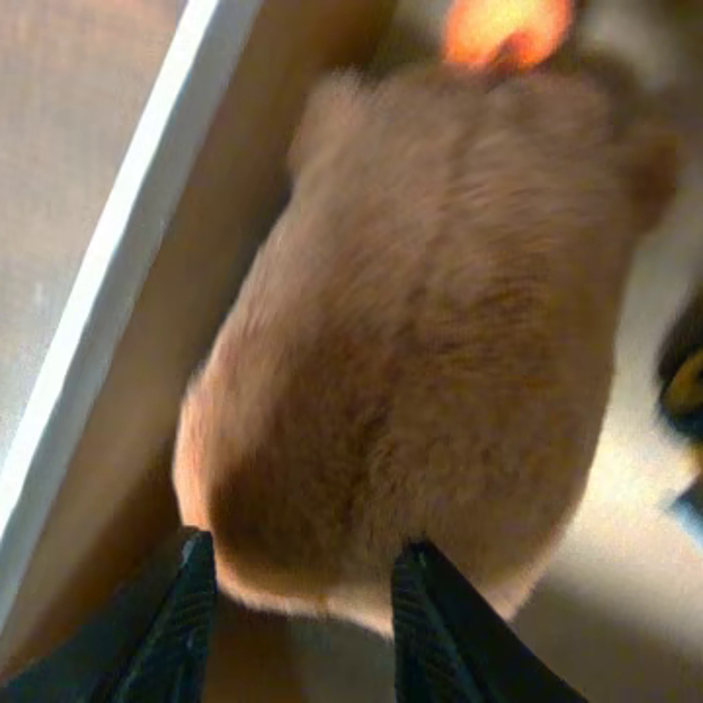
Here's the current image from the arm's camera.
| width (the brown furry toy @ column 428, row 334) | 6.7 cm |
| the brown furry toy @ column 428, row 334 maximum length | 9.7 cm |
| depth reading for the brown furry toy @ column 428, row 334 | 10.5 cm |
